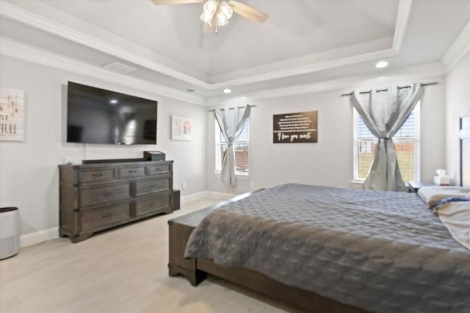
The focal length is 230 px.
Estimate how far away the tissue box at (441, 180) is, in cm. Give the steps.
Endpoints: (433, 180), (449, 180)
Actual span ≈ 21.5 cm
Span in the image = 449 - 433 = 16 px
Distance = focal length × actual span / span in the image = 230 × 21.5 / 16 = 309.1 cm
